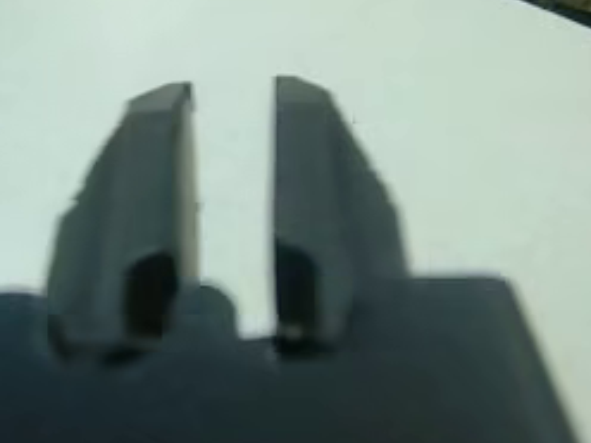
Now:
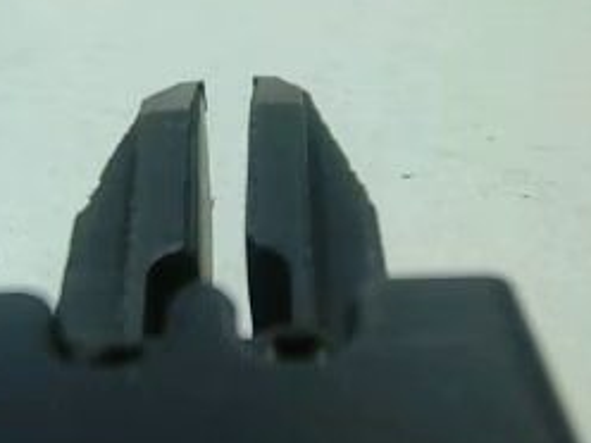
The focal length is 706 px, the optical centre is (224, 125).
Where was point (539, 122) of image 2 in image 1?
out of view
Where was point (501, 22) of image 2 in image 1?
out of view
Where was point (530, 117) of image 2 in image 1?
out of view
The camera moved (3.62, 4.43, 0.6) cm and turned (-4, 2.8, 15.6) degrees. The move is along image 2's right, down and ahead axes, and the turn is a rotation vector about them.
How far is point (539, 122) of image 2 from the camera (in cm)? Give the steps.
In image 1: out of view, so can't triangulate
Depth ≈ 26.3 cm
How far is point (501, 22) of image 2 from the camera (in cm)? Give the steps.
In image 1: out of view, so can't triangulate
Depth ≈ 31.8 cm
